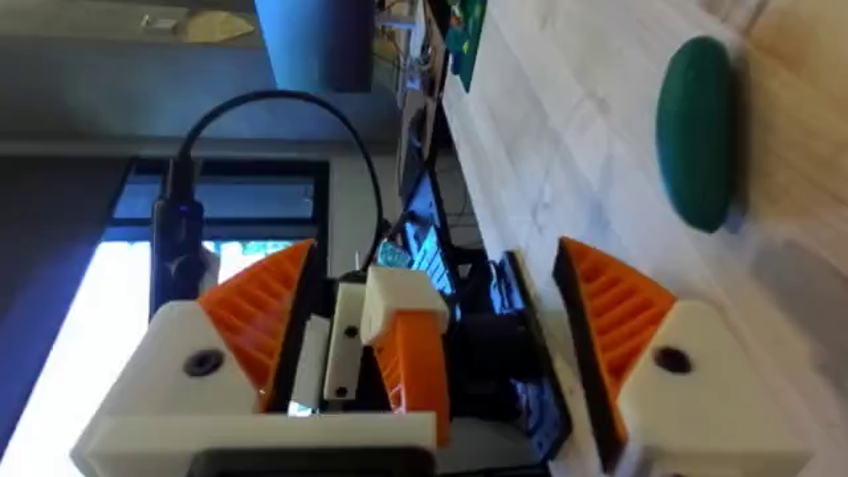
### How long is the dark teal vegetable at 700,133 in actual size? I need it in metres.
In real life, the dark teal vegetable at 700,133 is about 0.090 meters long.

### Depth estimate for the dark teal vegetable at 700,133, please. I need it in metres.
The range from the camera to the dark teal vegetable at 700,133 is 0.226 meters.

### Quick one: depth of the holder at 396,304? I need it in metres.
The camera sees the holder at 396,304 at a depth of 0.222 meters.

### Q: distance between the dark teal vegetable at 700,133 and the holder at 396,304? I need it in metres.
The estimated distance from the holder at 396,304 to the dark teal vegetable at 700,133 is 0.163 meters.

